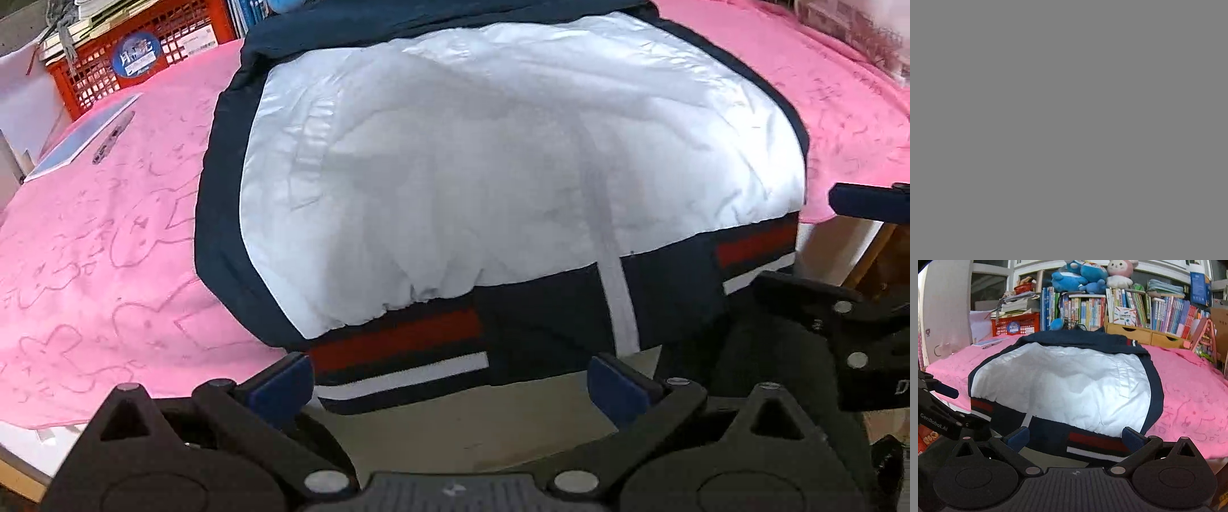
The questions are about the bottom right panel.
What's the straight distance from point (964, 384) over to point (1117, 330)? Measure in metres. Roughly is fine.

0.68 m or so.

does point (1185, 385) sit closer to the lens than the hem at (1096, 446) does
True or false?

false

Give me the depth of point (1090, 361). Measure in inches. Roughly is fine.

Maybe 13 in.

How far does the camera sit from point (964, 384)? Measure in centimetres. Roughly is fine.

29 cm.

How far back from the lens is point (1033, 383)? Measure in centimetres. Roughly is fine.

Roughly 23 cm.

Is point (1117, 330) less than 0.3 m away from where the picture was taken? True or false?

false

